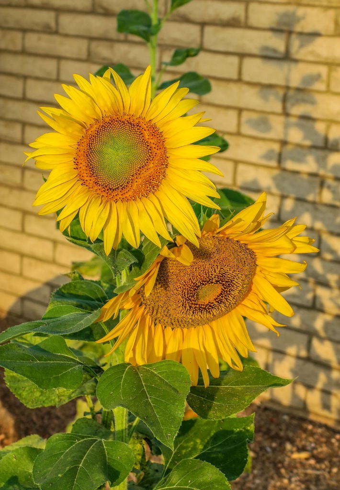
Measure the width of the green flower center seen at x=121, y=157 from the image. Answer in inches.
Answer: About 4.3 inches
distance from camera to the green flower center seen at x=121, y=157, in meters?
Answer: About 1.142 meters
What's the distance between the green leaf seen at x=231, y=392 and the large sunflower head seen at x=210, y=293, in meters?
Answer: About 0.159 meters
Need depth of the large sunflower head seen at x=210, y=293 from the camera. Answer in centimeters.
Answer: About 121.7 centimeters
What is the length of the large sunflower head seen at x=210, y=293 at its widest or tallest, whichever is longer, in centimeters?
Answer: About 28.3 centimeters
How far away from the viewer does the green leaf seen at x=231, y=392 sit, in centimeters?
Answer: About 129.1 centimeters
